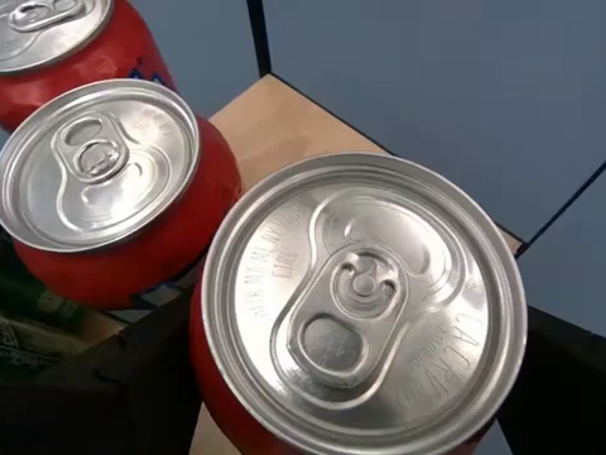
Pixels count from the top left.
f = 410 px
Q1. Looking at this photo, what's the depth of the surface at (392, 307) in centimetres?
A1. 6.9 cm

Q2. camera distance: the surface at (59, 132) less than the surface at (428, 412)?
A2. no

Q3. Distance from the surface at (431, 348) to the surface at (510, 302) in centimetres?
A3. 1.7 cm

